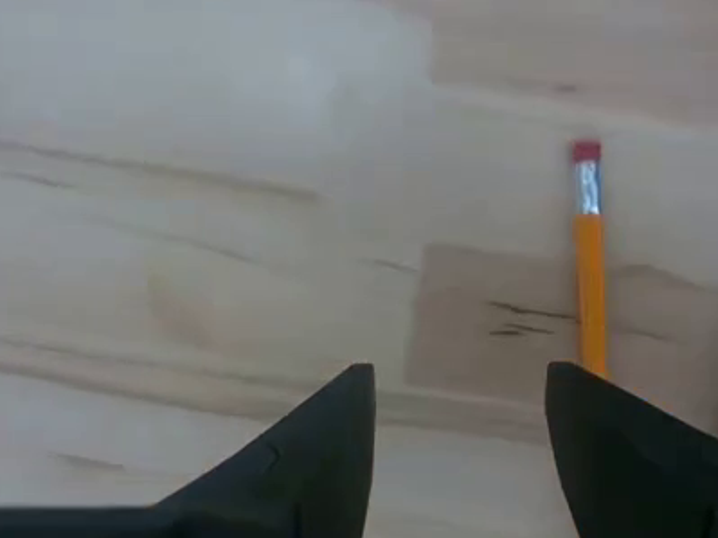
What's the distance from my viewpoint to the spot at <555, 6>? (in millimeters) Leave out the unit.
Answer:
150
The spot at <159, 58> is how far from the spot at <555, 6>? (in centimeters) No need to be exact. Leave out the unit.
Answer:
11
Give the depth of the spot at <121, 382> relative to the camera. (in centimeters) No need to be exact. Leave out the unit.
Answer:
19
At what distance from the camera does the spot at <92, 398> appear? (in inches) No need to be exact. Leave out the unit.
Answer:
7
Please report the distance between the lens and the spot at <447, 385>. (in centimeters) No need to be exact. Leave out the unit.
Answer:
17
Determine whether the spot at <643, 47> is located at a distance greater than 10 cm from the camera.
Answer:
Yes.
